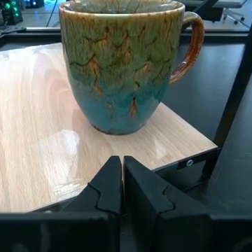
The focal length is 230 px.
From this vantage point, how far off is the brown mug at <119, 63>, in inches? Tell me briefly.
The estimated depth of the brown mug at <119, 63> from the camera is 6.7 in.

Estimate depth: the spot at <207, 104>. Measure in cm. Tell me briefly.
The spot at <207, 104> appears at a camera distance of 39.4 cm.

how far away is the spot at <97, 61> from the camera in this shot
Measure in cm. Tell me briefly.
Seen from the camera, the spot at <97, 61> lies at a depth of 17.0 cm.

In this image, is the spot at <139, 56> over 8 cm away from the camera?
Yes

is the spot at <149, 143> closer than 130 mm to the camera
No

